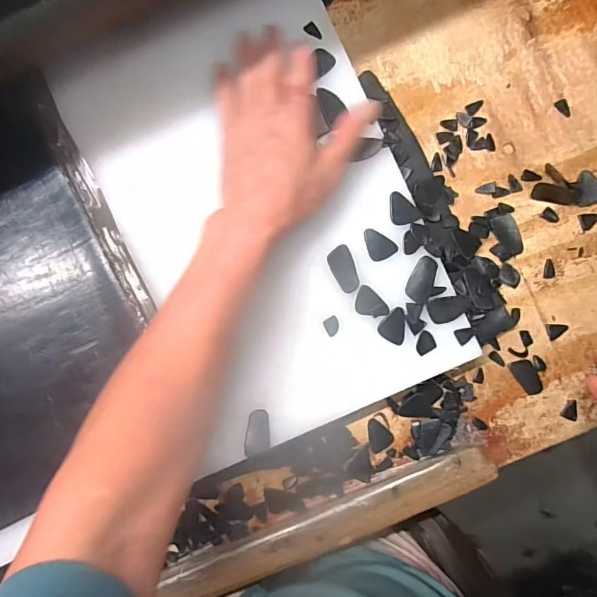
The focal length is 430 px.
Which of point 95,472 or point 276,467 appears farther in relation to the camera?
point 276,467

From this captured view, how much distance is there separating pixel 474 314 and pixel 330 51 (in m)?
0.258

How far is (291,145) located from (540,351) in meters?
0.281

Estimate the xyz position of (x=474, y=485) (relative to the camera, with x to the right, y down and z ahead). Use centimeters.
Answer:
(15.1, 16.0, 36.3)

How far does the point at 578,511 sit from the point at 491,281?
45.79 inches

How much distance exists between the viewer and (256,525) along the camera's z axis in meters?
0.390

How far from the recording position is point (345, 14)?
39.1 cm

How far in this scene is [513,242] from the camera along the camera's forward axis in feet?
1.245

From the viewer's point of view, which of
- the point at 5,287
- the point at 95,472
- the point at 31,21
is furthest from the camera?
the point at 5,287

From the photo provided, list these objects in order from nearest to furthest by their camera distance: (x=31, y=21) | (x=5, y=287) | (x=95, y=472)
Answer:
(x=95, y=472) → (x=31, y=21) → (x=5, y=287)

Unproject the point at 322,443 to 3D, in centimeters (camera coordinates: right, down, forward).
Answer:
(2.2, 13.1, 38.5)

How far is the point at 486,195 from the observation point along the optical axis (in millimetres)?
382

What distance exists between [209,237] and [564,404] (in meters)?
0.340

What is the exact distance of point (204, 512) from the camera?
391 millimetres

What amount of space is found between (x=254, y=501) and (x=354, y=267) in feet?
0.758

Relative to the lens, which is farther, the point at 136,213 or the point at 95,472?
the point at 136,213

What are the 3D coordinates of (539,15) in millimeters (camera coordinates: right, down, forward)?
(217, -256, 384)

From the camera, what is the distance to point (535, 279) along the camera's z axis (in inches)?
14.99

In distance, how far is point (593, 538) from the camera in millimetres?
1150

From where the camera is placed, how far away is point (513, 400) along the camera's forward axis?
0.382 metres

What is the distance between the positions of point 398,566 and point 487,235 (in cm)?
30.6

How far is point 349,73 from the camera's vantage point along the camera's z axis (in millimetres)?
365
